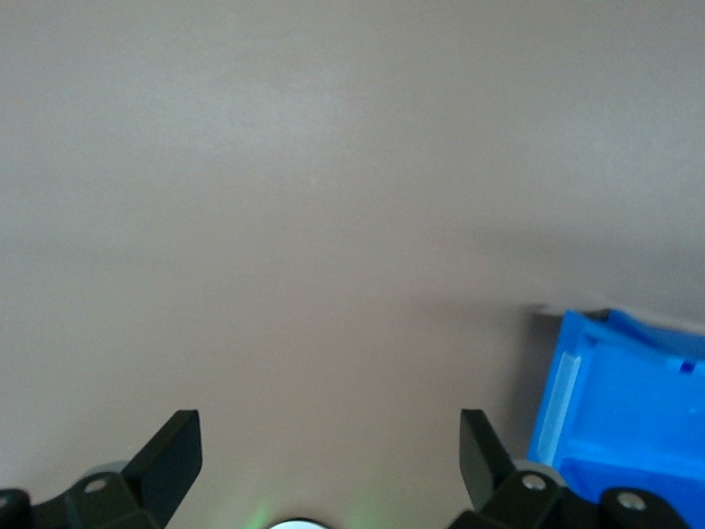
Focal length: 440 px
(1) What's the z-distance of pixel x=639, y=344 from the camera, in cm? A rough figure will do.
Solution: roughly 44 centimetres
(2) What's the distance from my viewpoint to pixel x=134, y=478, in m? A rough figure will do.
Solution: roughly 0.11 metres
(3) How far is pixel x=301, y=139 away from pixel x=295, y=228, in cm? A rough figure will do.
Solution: roughly 11 centimetres
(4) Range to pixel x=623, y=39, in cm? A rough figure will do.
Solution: roughly 49 centimetres
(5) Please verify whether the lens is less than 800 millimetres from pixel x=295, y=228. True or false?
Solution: true
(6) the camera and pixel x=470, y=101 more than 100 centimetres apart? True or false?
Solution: false
